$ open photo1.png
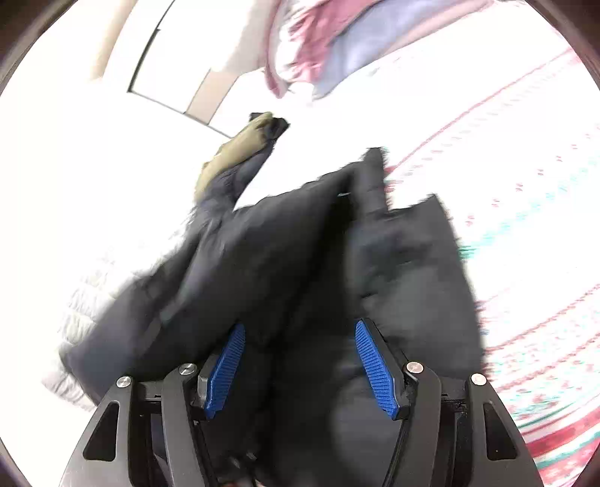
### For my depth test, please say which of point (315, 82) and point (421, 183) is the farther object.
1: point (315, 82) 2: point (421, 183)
1

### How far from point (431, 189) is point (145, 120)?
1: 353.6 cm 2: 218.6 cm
2

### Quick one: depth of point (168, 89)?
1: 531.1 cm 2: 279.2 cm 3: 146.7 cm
3

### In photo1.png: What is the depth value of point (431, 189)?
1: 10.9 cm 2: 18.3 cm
2

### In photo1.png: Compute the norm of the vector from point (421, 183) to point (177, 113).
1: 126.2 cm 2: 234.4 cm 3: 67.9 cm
2

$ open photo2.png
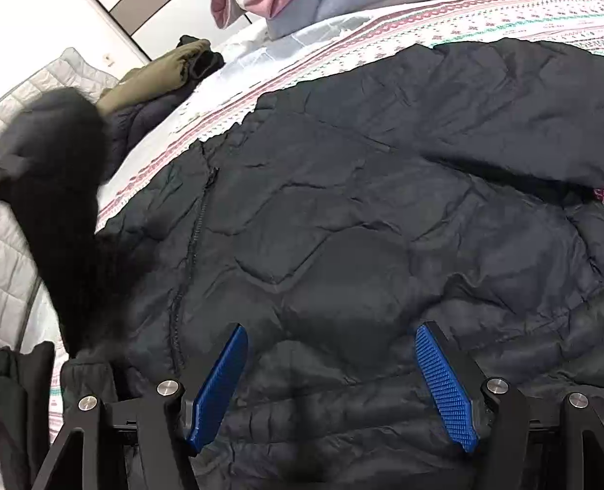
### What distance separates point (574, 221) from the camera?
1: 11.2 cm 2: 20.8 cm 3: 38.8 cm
1

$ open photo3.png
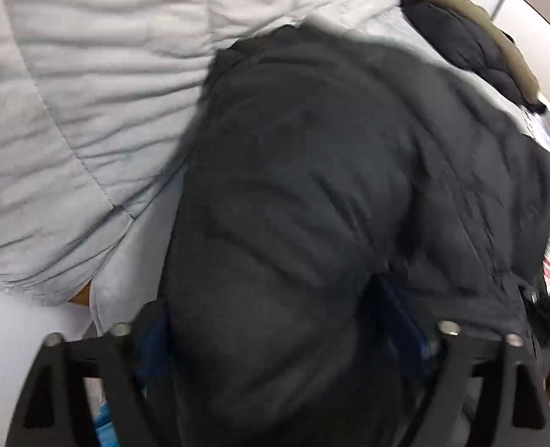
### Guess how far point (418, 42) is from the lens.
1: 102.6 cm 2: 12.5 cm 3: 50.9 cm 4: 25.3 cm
3

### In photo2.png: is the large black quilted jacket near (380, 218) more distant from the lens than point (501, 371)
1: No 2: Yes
2

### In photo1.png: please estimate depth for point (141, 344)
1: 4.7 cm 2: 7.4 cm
2

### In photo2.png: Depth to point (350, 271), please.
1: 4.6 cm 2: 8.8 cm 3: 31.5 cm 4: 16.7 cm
4

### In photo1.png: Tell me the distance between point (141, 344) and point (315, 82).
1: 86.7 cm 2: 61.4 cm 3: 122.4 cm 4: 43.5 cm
2

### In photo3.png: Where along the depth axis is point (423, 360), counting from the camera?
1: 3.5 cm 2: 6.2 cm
2

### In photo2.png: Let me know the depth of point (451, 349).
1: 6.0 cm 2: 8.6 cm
2

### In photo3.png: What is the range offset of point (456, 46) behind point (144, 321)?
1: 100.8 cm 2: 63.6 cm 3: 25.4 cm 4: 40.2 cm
4

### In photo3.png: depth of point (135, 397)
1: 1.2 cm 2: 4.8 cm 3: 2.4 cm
2

